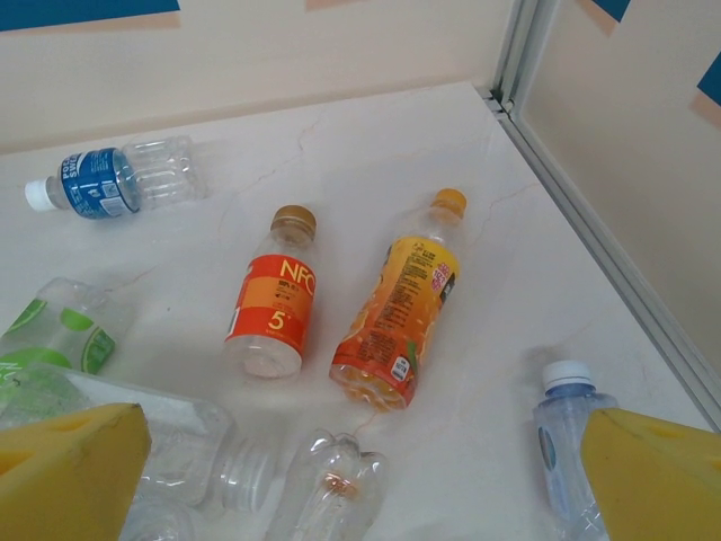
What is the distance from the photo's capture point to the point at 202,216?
0.45 meters

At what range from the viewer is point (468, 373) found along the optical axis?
13.92 inches

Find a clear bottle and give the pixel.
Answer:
(332,490)

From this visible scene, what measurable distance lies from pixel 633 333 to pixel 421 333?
0.20m

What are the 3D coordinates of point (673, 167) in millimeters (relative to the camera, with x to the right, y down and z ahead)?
(288, -94, 401)

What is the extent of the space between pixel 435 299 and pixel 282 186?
0.752 feet

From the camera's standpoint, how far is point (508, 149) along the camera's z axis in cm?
50.9

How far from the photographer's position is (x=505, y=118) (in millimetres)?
577

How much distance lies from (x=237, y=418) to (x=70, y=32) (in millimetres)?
415

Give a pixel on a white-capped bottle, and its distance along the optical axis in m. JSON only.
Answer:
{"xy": [569, 434], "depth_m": 0.285}

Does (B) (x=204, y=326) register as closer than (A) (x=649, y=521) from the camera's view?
No

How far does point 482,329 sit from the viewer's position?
14.81 inches

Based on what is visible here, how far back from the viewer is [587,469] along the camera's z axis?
93 mm

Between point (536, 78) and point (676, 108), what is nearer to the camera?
point (676, 108)

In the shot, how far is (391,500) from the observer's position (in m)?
0.30

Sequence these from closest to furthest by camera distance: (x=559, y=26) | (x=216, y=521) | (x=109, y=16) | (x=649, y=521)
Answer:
(x=649, y=521), (x=216, y=521), (x=109, y=16), (x=559, y=26)

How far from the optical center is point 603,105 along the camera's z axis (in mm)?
468

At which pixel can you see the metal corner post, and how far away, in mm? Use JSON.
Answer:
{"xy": [518, 56], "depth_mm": 561}

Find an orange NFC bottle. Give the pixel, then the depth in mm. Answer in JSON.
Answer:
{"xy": [270, 304], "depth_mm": 321}

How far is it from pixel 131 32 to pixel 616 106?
1.661 ft

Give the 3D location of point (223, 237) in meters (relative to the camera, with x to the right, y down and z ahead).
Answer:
(-0.133, -0.033, 0.438)

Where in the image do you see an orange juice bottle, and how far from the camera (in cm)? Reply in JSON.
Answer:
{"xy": [400, 316], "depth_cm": 31.7}
